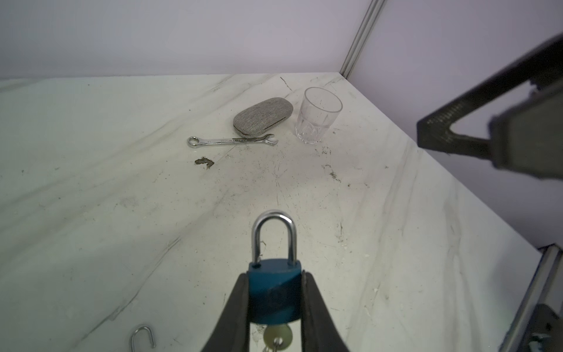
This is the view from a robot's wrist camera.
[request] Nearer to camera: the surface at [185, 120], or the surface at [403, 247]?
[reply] The closer one is the surface at [403, 247].
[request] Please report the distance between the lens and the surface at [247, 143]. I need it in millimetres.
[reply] The surface at [247, 143] sits about 403 mm away.
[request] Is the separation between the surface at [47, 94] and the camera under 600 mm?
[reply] Yes
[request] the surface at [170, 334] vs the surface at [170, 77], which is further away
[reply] Probably the surface at [170, 77].
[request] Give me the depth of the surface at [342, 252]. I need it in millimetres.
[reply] Looks like 310 mm.
